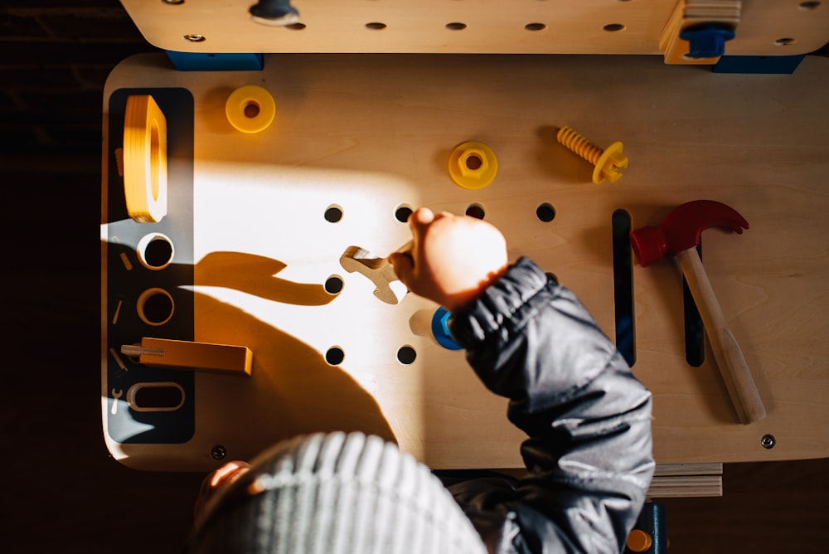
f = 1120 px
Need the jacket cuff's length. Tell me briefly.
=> Maybe 0.073 m.
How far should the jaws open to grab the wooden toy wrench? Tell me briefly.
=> Close to 0.041 m.
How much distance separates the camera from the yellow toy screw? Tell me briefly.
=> Around 0.851 m.
